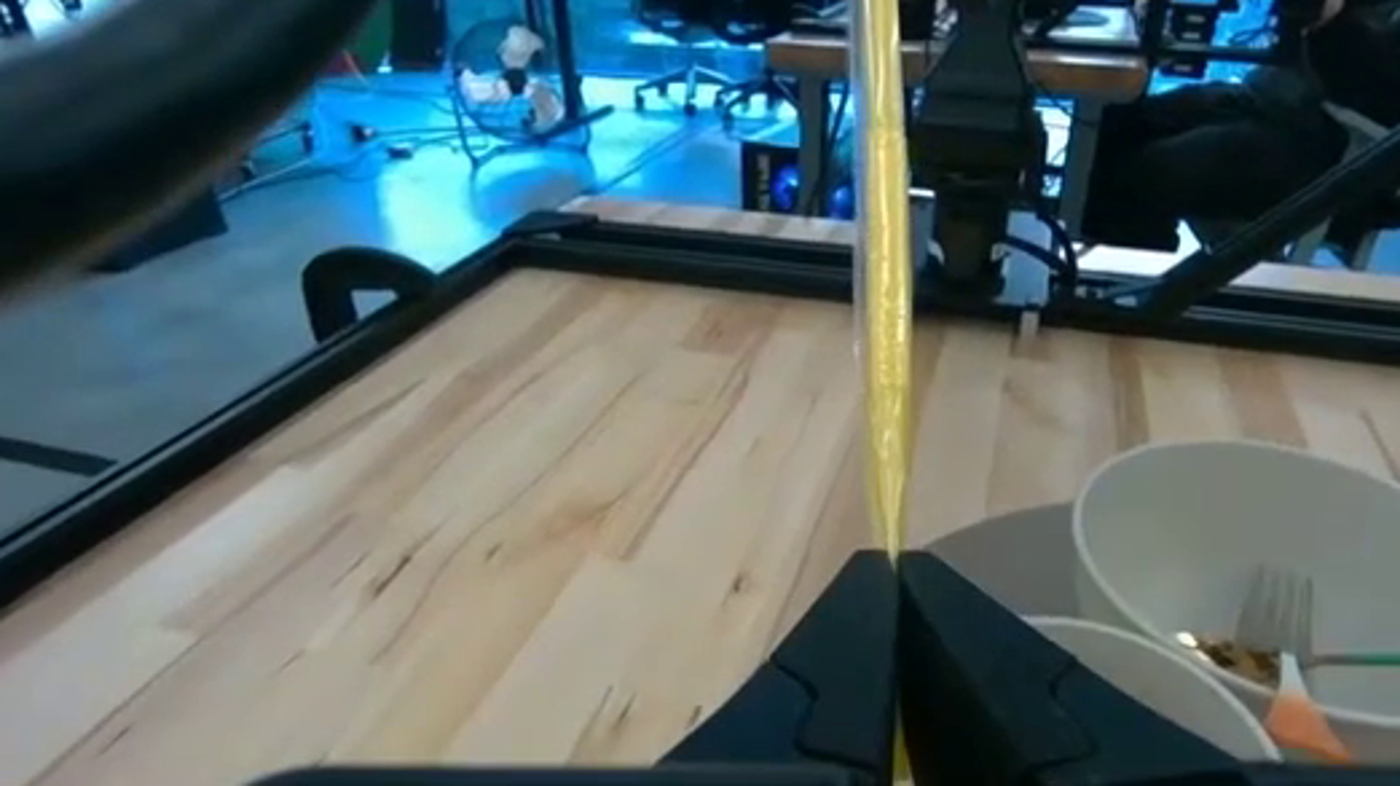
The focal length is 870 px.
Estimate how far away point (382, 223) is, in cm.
343.1
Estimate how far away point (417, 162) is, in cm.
415.1
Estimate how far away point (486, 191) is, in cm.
376.4
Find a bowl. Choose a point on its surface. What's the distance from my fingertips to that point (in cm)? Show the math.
Where the fingertips would meet: pixel (898, 597), depth ~ 11.0 cm
Bowl: pixel (1154, 674), depth ~ 20.9 cm
Ahead = object depth - fingertip depth = 20.9 - 11.0 = 9.9 cm
Right of the fingertips ~ 7.1 cm
Down from the fingertips ~ 3.6 cm
Total distance = sqrt(ahead**2 + right**2 + down**2) = sqrt(9.9**2 + 7.1**2 + 3.6**2) = 12.7 cm
